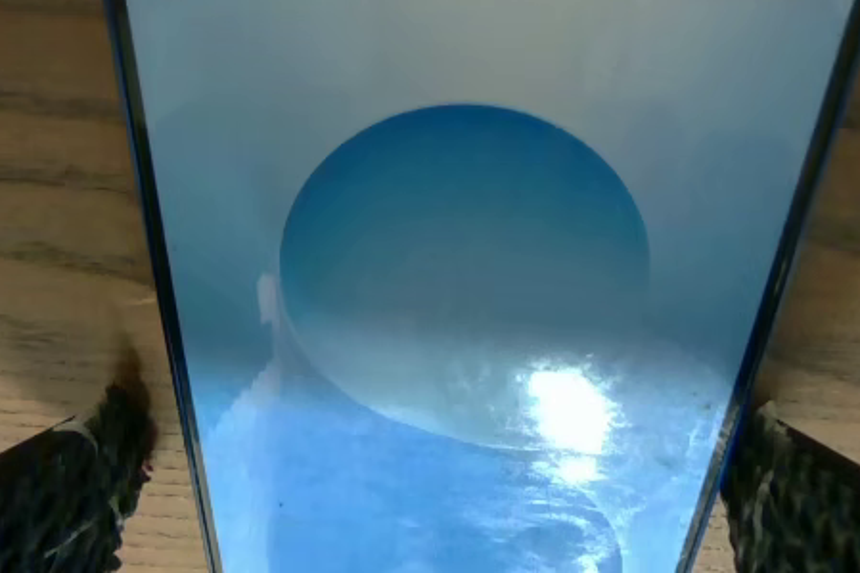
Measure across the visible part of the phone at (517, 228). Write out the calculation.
Actual span ~ 7.8 cm
Endpoints: (148, 228), (801, 228)
Apparent span = 801 - 148 = 653 px
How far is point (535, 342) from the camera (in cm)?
7.9
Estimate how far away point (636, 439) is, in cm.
8.5
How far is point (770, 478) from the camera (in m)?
0.083
